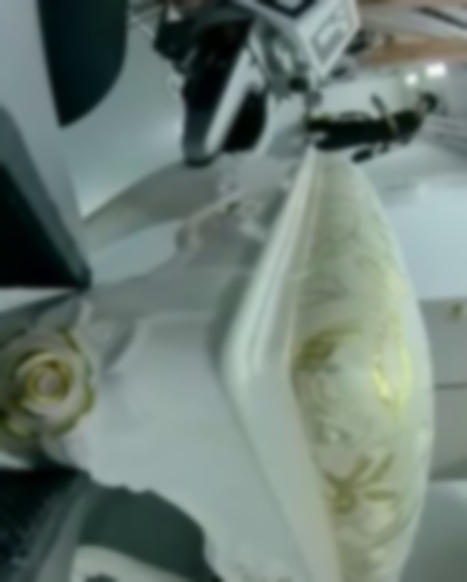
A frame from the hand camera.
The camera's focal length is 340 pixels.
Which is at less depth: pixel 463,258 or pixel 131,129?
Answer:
pixel 131,129
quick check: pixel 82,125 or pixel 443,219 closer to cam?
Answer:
pixel 82,125
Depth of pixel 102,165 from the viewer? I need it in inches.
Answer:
25.4
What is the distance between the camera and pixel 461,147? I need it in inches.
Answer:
188.2
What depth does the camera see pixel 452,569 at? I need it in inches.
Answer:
20.9
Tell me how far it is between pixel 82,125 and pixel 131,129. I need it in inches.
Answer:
6.4
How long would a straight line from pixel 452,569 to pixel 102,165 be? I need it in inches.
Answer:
46.1
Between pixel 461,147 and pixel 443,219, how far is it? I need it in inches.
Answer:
137.3
